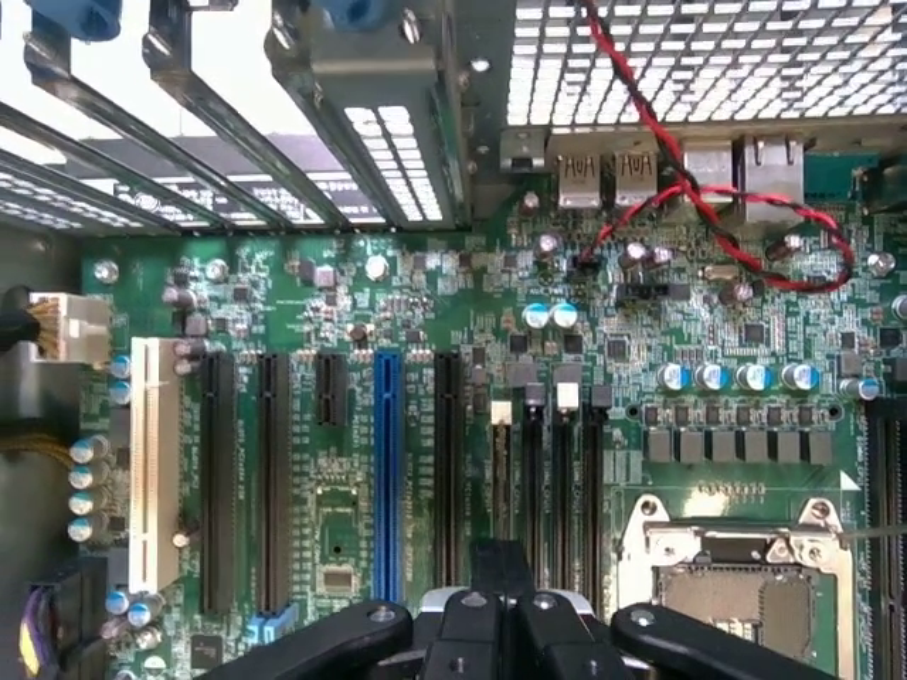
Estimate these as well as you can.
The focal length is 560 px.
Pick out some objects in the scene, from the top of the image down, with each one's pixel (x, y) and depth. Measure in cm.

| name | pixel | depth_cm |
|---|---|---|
| red and black wire | [671, 152] | 8.4 |
| cylindrical capacitor | [787, 245] | 17.8 |
| cylindrical capacitor | [536, 316] | 18.6 |
| cylindrical capacitor | [564, 316] | 18.4 |
| black expansion slot | [448, 366] | 18.6 |
| blue expansion slot | [389, 374] | 18.9 |
| cylindrical capacitor | [795, 376] | 18.0 |
| cylindrical capacitor | [673, 376] | 18.2 |
| cylindrical capacitor | [750, 377] | 18.1 |
| cylindrical capacitor | [709, 377] | 18.2 |
| white PCI slot | [156, 388] | 18.6 |
| cylindrical capacitor | [856, 388] | 18.0 |
| green motherboard | [357, 411] | 19.8 |
| black memory slot | [217, 442] | 19.3 |
| black expansion slot | [886, 459] | 18.1 |
| cylindrical capacitor | [89, 475] | 19.3 |
| cylindrical capacitor | [87, 502] | 19.2 |
| black expansion slot | [274, 503] | 19.3 |
| cylindrical capacitor | [91, 527] | 19.4 |
| cylindrical capacitor | [148, 608] | 19.2 |

